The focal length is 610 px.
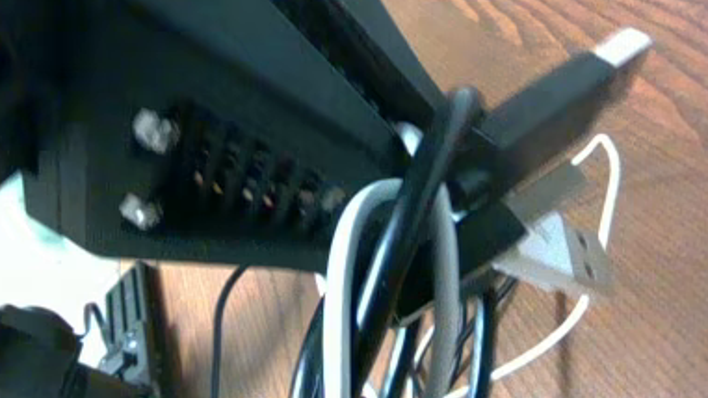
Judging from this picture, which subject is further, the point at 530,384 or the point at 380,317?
the point at 530,384

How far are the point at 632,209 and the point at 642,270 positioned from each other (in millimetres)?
37

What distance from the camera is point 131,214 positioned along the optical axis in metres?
0.105

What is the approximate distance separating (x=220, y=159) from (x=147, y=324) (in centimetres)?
47.0

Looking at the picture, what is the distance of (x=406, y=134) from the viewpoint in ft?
0.350

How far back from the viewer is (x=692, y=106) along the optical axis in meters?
0.343

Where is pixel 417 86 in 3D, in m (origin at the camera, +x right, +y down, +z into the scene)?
(0.011, -0.019, 0.108)

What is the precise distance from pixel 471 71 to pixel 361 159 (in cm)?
39.7

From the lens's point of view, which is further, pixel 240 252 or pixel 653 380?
pixel 653 380

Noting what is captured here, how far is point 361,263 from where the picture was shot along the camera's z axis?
3.87 inches

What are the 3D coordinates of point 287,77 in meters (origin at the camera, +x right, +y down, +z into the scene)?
(-0.010, -0.017, 0.087)

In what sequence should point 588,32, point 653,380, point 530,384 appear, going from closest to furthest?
1. point 653,380
2. point 530,384
3. point 588,32

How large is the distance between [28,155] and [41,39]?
0.103ft

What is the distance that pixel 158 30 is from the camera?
7.8 centimetres

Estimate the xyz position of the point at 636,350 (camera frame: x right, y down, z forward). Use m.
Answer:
(0.130, 0.071, 0.288)

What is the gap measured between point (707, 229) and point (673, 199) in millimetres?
24

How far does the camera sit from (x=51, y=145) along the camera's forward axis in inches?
3.75

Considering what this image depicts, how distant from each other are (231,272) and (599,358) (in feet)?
1.064

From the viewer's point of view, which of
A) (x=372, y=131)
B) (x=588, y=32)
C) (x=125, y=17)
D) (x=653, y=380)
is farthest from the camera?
(x=588, y=32)

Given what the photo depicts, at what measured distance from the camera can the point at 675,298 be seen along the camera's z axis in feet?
0.953

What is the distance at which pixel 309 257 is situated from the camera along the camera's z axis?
4.44 inches

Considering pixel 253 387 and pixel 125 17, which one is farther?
pixel 253 387

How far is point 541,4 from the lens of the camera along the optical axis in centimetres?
46.6
